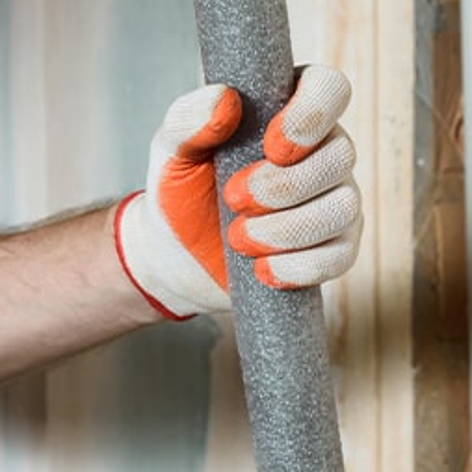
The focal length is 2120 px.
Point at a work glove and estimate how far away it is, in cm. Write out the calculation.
Position in the image: (261, 196)
Endpoints: (127, 274), (346, 134)
Apparent size = sqrt((346 - 127)^2 + (274 - 134)^2) = 260 px
True size ≈ 12.9 cm
Depth = focal length * true size / apparent size = 2120 * 12.9 / 260 = 105.2 cm
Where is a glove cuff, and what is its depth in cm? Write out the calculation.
Position in the image: (129, 266)
Endpoints: (118, 205), (166, 318)
Apparent size = sqrt((166 - 118)^2 + (318 - 205)^2) = 123 px
True size ≈ 6.9 cm
Depth = focal length * true size / apparent size = 2120 * 6.9 / 123 = 118.9 cm
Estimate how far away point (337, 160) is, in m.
1.05
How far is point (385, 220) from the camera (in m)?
1.31
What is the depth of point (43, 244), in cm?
122.9
